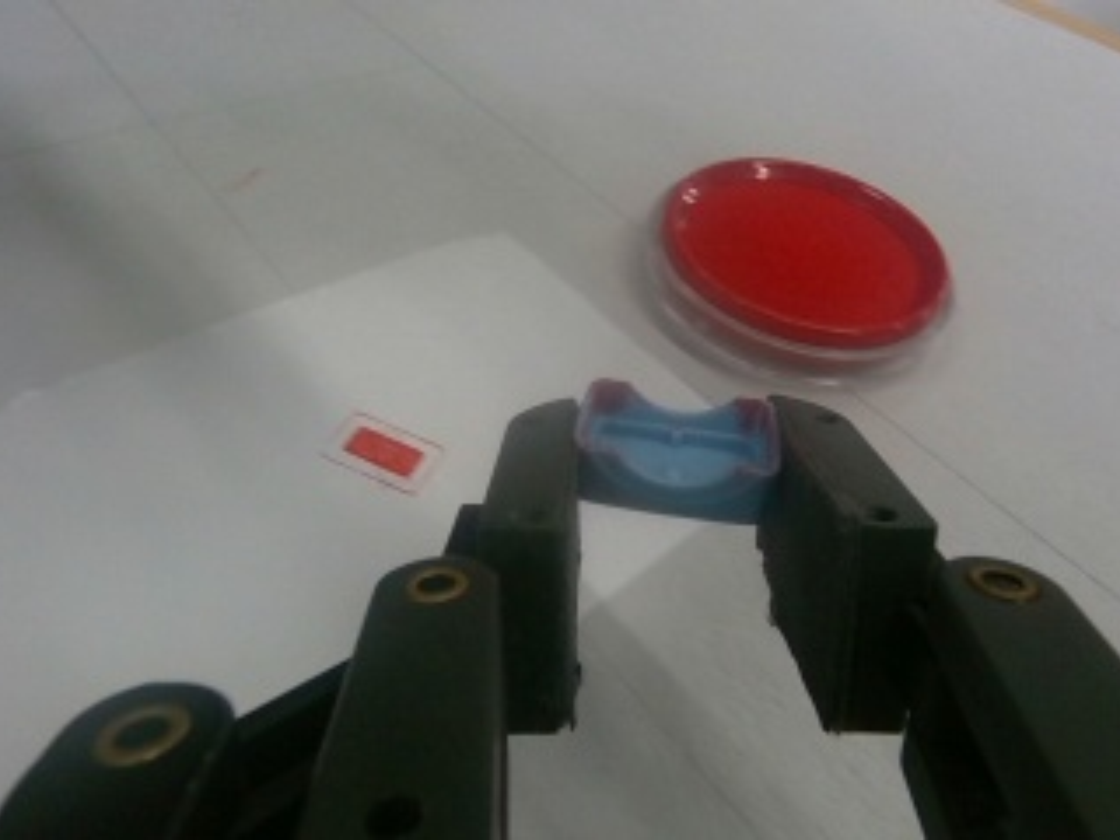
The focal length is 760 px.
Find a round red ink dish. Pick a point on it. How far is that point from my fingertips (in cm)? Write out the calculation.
Where the fingertips would meet: pixel (664, 463), depth ≈ 11.2 cm
Round red ink dish: pixel (803, 274), depth ≈ 18.9 cm
Forward = object depth - fingertip depth = 18.9 - 11.2 = 7.7 cm
Right of the fingertips ≈ 4.1 cm
Down from the fingertips ≈ -4.2 cm
Straight-line distance = √(forward² + right² + down²) = √(7.7² + 4.1² + (-4.2)²) = 9.7 cm
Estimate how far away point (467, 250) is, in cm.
19.9
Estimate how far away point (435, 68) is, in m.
0.262
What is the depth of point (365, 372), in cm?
16.7
